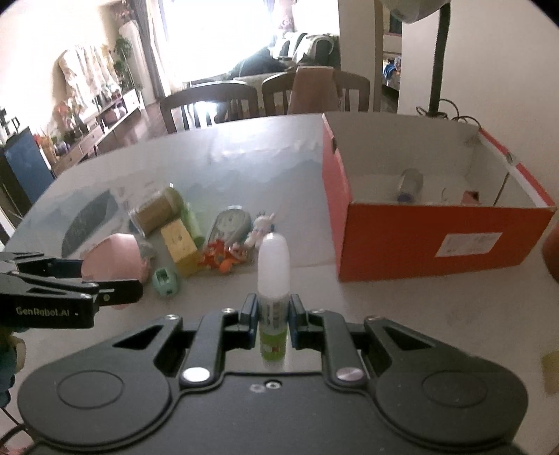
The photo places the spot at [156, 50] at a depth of three thousand two hundred seventy-six millimetres.
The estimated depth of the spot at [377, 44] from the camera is one thousand four hundred seventy-four millimetres.
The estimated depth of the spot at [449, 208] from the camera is one hundred seventy-seven millimetres.
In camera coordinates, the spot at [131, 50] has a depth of two thousand nine hundred sixty-seven millimetres.
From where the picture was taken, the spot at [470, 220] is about one hundred eighty-four millimetres away.
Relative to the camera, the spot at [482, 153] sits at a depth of three hundred one millimetres.
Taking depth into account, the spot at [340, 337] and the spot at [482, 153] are four hundred twenty-one millimetres apart.
